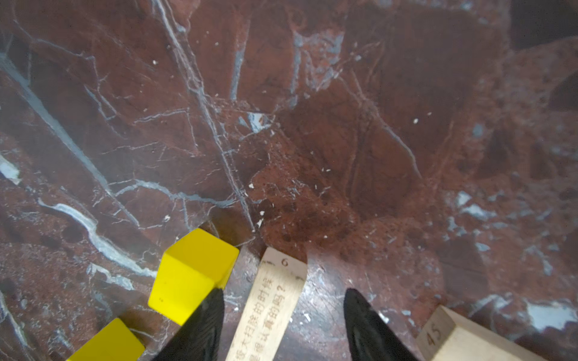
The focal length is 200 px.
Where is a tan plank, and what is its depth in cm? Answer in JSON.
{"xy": [268, 309], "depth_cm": 11.0}
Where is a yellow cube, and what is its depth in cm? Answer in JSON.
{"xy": [190, 274], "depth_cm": 9.5}
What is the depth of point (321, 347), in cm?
12.4
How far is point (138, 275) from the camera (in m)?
0.14
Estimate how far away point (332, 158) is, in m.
0.11
